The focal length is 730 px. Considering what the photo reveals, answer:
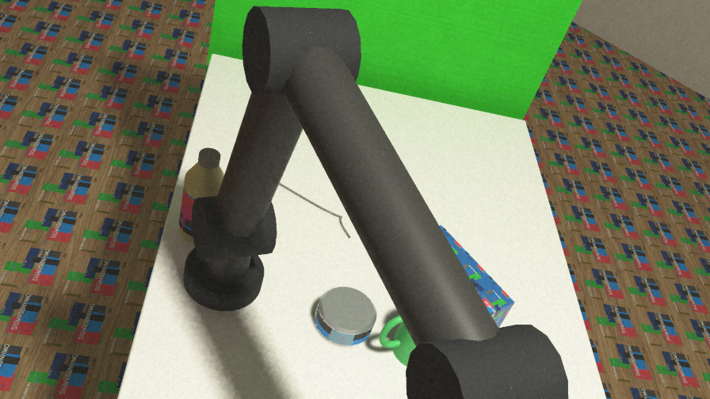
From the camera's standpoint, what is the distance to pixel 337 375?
992 mm

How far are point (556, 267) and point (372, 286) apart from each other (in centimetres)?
35.0

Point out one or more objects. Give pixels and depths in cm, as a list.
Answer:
- can (345,316): 102.5 cm

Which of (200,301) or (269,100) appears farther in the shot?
(200,301)

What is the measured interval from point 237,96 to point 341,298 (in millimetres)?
525

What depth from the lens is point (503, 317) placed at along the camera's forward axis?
41.97 inches

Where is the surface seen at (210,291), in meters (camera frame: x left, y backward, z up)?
(0.196, -0.998, -0.125)

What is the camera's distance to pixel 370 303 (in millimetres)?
1053

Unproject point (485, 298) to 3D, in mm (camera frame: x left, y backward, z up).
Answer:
(-184, -1039, -141)

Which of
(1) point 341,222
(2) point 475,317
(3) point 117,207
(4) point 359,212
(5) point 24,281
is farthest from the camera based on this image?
(3) point 117,207

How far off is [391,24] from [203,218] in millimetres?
710

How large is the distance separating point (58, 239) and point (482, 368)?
1907 millimetres

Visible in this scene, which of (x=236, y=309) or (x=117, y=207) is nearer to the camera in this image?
(x=236, y=309)

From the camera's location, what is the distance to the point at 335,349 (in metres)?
1.02

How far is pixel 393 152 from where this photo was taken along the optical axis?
2.113ft

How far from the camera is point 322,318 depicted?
1017mm

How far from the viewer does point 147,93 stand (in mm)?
2781

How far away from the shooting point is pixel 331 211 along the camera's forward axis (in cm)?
122.7
